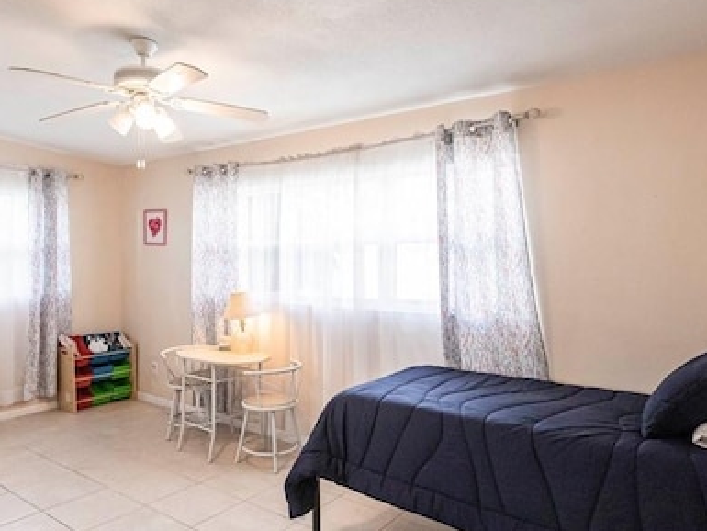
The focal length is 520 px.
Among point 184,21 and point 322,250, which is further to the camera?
point 322,250

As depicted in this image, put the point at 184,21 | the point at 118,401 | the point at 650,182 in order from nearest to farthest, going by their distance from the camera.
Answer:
the point at 184,21
the point at 650,182
the point at 118,401

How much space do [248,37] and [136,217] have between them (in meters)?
3.40

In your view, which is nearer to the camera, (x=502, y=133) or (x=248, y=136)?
(x=502, y=133)

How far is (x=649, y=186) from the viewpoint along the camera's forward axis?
9.44ft

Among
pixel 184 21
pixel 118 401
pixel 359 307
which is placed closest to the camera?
pixel 184 21

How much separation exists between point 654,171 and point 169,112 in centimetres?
302

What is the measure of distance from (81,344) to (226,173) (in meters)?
2.26

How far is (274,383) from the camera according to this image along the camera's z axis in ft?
14.0

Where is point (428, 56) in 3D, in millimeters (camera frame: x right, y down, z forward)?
(371, -1068, 2750)

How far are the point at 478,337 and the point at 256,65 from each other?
2028mm

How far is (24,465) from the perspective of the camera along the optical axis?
345 cm

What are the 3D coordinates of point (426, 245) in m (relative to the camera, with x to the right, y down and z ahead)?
(0.47, -0.13, 3.54)

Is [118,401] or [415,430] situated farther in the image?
[118,401]

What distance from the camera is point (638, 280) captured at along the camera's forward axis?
2.89 m

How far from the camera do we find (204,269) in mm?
4549

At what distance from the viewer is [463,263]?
331 cm

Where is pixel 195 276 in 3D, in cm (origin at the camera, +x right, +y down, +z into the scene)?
(-143, 10, 458)

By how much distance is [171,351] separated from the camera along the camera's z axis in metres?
4.03

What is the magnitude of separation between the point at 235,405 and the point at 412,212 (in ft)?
7.31

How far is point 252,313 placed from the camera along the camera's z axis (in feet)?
14.0

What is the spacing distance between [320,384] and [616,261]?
7.15ft

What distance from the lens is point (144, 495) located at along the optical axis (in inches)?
122
